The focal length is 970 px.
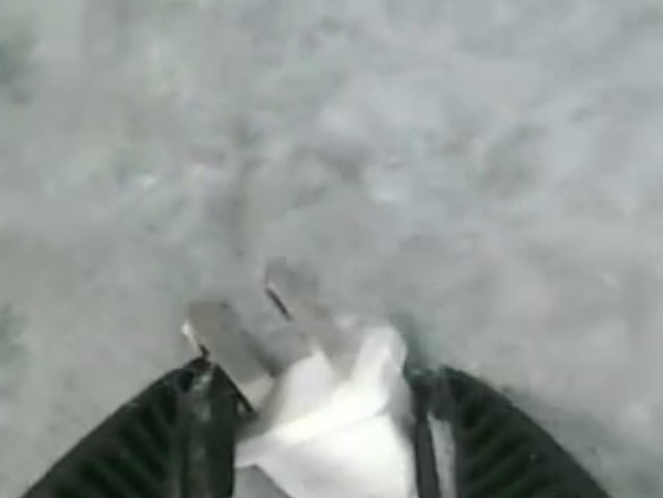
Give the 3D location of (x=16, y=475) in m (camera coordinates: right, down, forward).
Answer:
(-0.049, 0.035, 0.155)

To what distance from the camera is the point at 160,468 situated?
10.6cm

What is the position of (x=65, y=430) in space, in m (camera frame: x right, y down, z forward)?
(-0.040, 0.027, 0.150)

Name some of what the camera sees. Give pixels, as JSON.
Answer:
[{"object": "white two-prong plug", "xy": [336, 436]}]

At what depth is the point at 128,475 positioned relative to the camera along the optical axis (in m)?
0.104

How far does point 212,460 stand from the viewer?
0.115m

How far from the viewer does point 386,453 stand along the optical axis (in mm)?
124

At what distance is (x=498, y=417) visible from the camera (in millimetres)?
114

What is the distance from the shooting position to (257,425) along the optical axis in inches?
4.97

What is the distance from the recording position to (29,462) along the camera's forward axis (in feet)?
0.504

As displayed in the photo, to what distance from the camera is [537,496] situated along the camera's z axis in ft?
0.334
